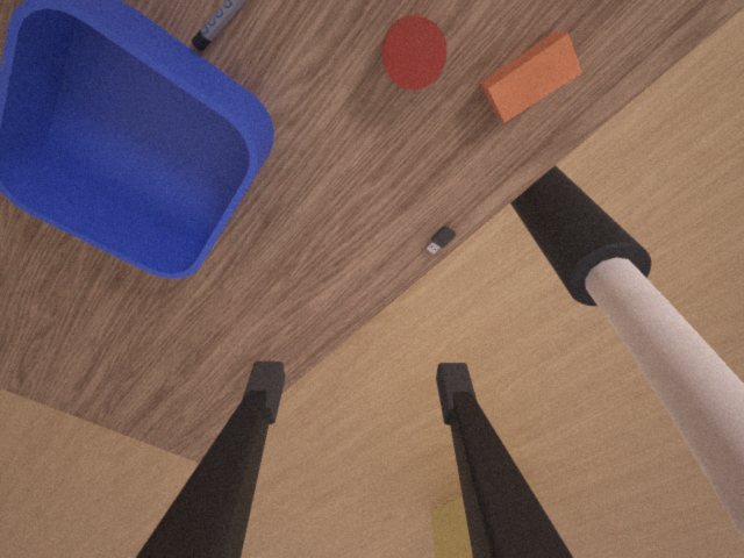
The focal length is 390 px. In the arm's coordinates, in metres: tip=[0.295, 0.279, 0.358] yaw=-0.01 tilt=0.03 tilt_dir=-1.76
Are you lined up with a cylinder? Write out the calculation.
Cylinder: at (414, 52)
Where the gripper would land: (367, 138)
Error right in the image: about 0.035 m
Error up in the image: about 0.075 m
Image right, in the arm's axes = (cos(yaw), sin(yaw)) = (cos(-0.01), sin(-0.01)) = (1.000, -0.010)
Image up, in the arm's axes = (-sin(yaw), cos(yaw)) = (0.010, 1.000)
Move = error right * image right + error up * image up = 0.035 * (1.000, -0.010) + 0.075 * (0.010, 1.000) = (0.036, 0.075) m
Goal = tip + move = (0.295, 0.279) + (0.036, 0.075) = (0.331, 0.354) m
Length of the move = sqrt(0.036^2 + 0.075^2) = 0.083 m
Lined up (within 0.02 m)? 0.083 >= 0.02, so no
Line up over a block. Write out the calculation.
Block: at (531, 76)
Where the gripper would land: (367, 138)
Error right in the image: about 0.132 m
Error up in the image: about 0.059 m
Image right, in the arm's axes = (cos(yaw), sin(yaw)) = (cos(-0.01), sin(-0.01)) = (1.000, -0.010)
Image up, in the arm's axes = (-sin(yaw), cos(yaw)) = (0.010, 1.000)
Move = error right * image right + error up * image up = 0.132 * (1.000, -0.010) + 0.059 * (0.010, 1.000) = (0.133, 0.058) m
Goal = tip + move = (0.295, 0.279) + (0.133, 0.058) = (0.428, 0.337) m
Length of the move = sqrt(0.133^2 + 0.058^2) = 0.145 m
Lined up already (within 0.02 m)? 0.145 >= 0.02, so no
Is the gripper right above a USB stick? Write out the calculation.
USB stick: at (441, 238)
Where the gripper would land: (367, 138)
Error right in the image: about 0.081 m
Error up in the image: about -0.103 m
Image right, in the arm's axes = (cos(yaw), sin(yaw)) = (cos(-0.01), sin(-0.01)) = (1.000, -0.010)
Image up, in the arm's axes = (-sin(yaw), cos(yaw)) = (0.010, 1.000)
Move = error right * image right + error up * image up = 0.081 * (1.000, -0.010) + (-0.103) * (0.010, 1.000) = (0.080, -0.104) m
Goal = tip + move = (0.295, 0.279) + (0.080, -0.104) = (0.375, 0.175) m
Length of the move = sqrt(0.080^2 + (-0.104)^2) = 0.131 m
Lined up (within 0.02 m)? 0.131 >= 0.02, so no
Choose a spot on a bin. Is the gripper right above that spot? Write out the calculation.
Bin: at (123, 134)
Where the gripper would land: (367, 138)
Error right in the image: about -0.229 m
Error up in the image: about 0.001 m
Image right, in the arm's axes = (cos(yaw), sin(yaw)) = (cos(-0.01), sin(-0.01)) = (1.000, -0.010)
Image up, in the arm's axes = (-sin(yaw), cos(yaw)) = (0.010, 1.000)
Move = error right * image right + error up * image up = -0.229 * (1.000, -0.010) + 0.001 * (0.010, 1.000) = (-0.229, 0.003) m
Goal = tip + move = (0.295, 0.279) + (-0.229, 0.003) = (0.066, 0.282) m
Length of the move = sqrt((-0.229)^2 + 0.003^2) = 0.229 m
Lined up (within 0.02 m)? 0.229 >= 0.02, so no
